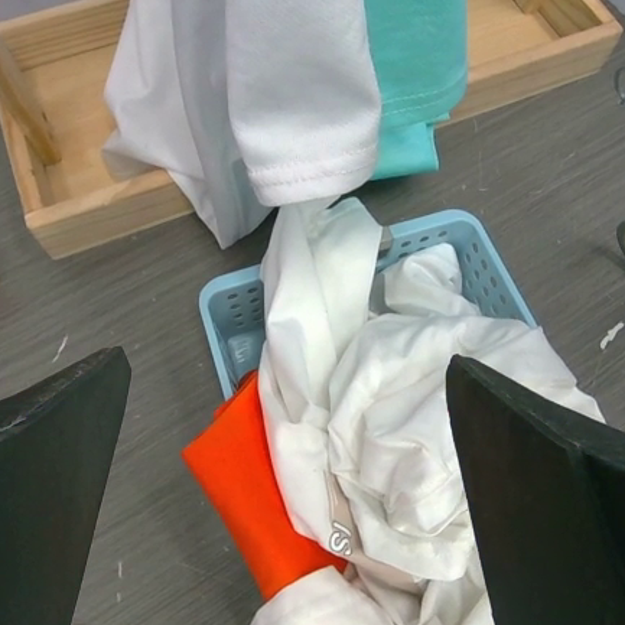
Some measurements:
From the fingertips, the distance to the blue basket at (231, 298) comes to 25.4 cm.
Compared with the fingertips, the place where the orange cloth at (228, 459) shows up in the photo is lower.
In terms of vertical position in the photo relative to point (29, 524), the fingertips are further up.
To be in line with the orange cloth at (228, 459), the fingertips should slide 3.4 cm left.
